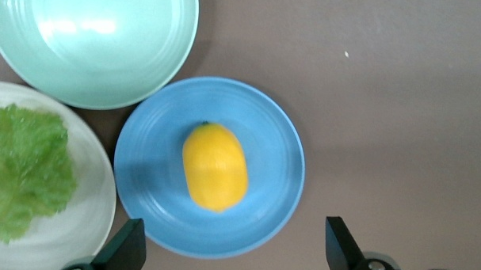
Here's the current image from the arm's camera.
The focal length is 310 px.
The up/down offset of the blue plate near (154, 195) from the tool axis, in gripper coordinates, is 52 mm down.
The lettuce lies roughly 259 mm from the fingertips.
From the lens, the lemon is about 281 mm away.
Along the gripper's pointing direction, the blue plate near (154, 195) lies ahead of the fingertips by 168 mm.
